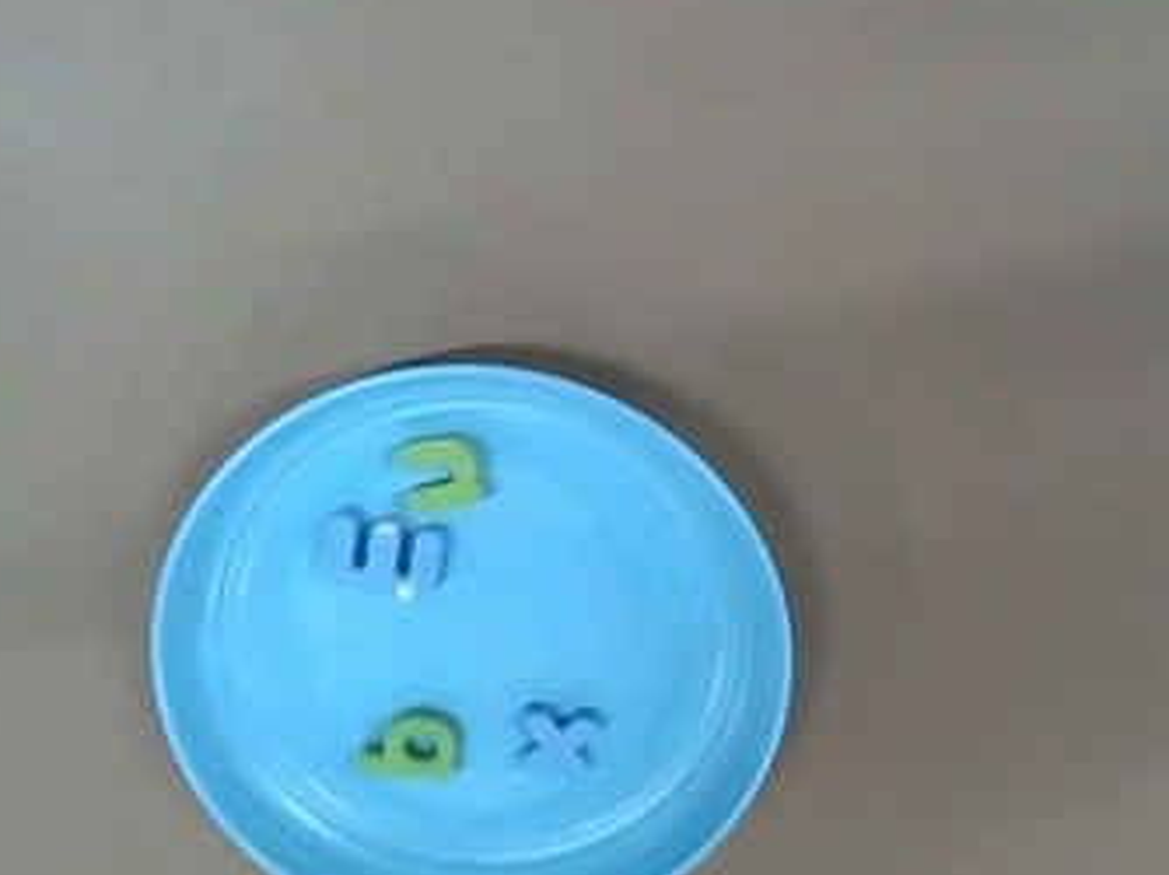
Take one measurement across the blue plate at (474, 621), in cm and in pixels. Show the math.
Physical span: about 20.0 cm
Opposite edges: (155, 652), (789, 652)
Span in pixels = 789 - 155 = 634 px
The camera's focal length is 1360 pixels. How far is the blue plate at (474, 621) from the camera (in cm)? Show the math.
Distance from the camera = focal length * physical span / span in pixels = 1360 * 20.0 / 634 = 42.9 cm
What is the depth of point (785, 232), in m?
0.425
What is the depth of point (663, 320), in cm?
43.1
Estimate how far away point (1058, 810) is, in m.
0.493
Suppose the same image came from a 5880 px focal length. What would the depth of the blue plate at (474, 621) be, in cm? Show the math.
Distance from the camera = focal length * physical span / span in pixels = 5880 * 20.0 / 634 = 185.5 cm
